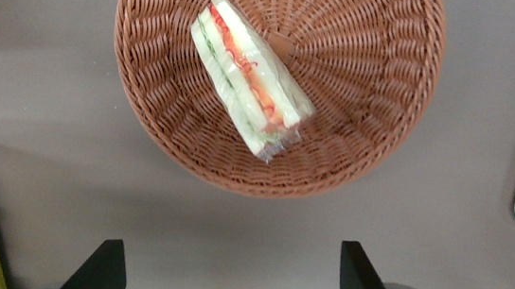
tell me up or down in the wrist image to point at the basket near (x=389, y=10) Up
tell me up or down in the wrist image to point at the sandwich Up
Would a move to the left bring the gripper in line with the basket? Reply YES or NO. NO
how far till the fingertips are even with the basket
Roughly is fine. About 208 millimetres
How far is the sandwich beyond where the jaws currently end, along the gripper axis? Roughly is fine. About 145 millimetres
Is the sandwich left or right of the gripper, and by how much? Roughly is fine. 4 millimetres to the right
